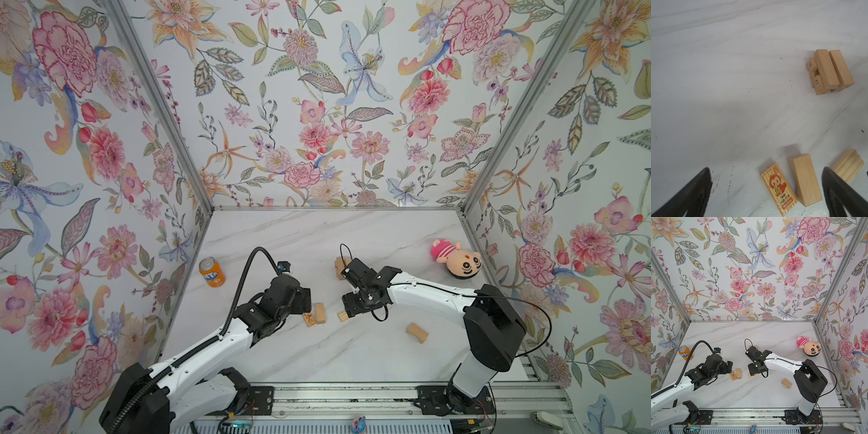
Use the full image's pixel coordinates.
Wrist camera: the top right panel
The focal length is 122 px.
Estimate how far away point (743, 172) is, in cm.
19.0
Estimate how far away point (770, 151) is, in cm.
20.7
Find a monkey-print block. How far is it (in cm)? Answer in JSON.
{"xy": [778, 188], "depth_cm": 17.9}
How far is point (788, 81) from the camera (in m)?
0.258
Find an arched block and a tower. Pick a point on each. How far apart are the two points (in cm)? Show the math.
Arched block: at (805, 180), depth ≈ 17.7 cm
Tower: at (829, 72), depth ≈ 22.9 cm
Gap in the image plane ≈ 17.1 cm
Depth gap = 22.9 − 17.7 = 5.2 cm
Straight-line distance = √(gap in the image plane² + depth gap²) = √(17.1² + 5.2²) = 17.9 cm
